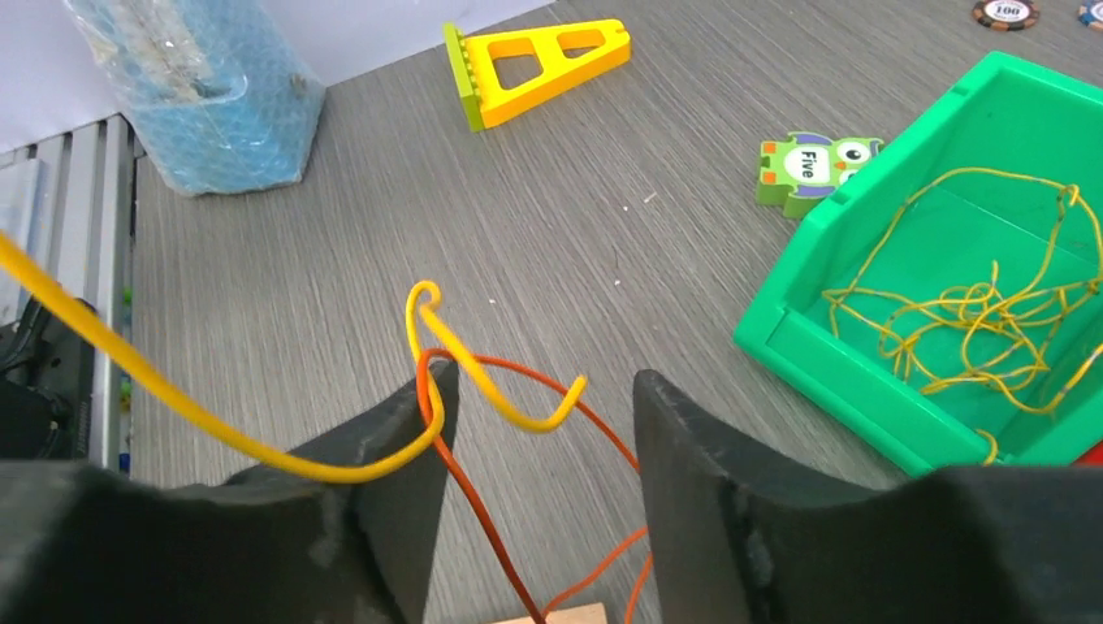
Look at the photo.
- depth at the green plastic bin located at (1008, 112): 26.6 cm
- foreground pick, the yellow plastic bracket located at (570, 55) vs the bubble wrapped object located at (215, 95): the bubble wrapped object
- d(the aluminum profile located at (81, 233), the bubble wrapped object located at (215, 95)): 16.0 cm
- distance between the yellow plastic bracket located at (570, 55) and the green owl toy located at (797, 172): 21.0 cm
